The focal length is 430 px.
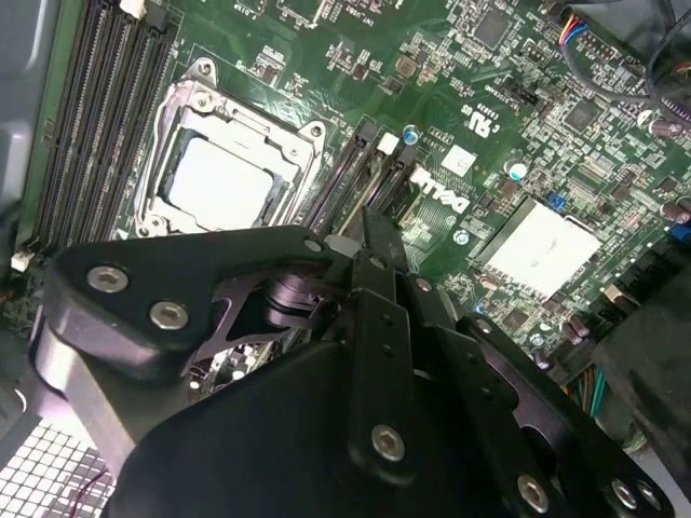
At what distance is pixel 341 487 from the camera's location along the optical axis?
62 millimetres

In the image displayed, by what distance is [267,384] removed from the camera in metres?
0.074

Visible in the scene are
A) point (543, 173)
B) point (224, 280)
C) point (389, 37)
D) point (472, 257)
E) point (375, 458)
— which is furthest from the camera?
point (472, 257)

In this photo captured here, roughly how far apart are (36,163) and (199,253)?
17.9 cm

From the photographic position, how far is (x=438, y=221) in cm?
22.4

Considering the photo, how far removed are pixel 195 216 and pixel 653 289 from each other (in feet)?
0.784

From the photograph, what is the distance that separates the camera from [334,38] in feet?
0.598

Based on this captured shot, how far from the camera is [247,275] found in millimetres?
98

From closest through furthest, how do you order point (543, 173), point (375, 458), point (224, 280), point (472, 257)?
point (375, 458)
point (224, 280)
point (543, 173)
point (472, 257)

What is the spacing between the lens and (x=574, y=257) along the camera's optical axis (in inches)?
8.68

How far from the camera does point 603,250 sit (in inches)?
9.05

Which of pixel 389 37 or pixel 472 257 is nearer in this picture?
pixel 389 37

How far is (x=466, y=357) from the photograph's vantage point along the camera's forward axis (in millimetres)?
98

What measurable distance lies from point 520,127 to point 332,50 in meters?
0.094

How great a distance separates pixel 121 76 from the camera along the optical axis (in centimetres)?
18.9

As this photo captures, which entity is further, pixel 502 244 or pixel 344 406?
pixel 502 244

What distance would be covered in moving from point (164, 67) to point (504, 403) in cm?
19.0

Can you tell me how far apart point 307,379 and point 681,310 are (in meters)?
0.203

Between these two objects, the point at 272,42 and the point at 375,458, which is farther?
the point at 272,42

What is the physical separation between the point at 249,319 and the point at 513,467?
6.7cm

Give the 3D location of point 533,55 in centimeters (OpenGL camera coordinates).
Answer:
(8.2, 8.7, -18.3)

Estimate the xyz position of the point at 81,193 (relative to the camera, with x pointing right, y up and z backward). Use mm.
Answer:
(-137, 32, -222)

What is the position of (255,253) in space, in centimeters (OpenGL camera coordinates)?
(-2.1, 0.1, -10.2)
